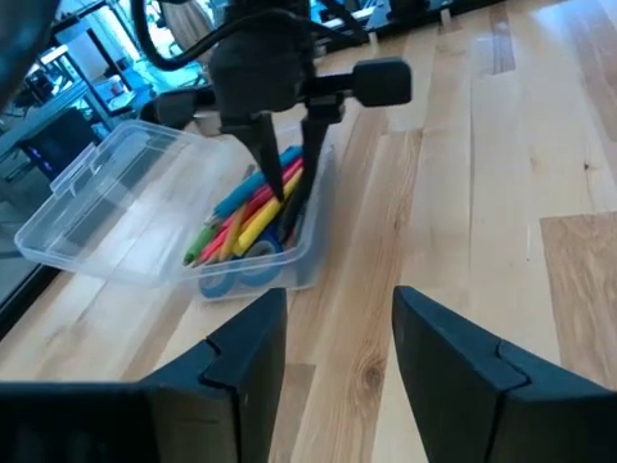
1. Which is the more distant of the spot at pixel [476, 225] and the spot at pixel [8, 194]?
the spot at pixel [8, 194]
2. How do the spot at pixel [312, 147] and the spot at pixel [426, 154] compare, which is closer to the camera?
the spot at pixel [312, 147]
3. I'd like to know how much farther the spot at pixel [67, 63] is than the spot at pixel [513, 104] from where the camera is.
approximately 3.098 meters
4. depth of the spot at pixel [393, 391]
approximately 0.222 meters
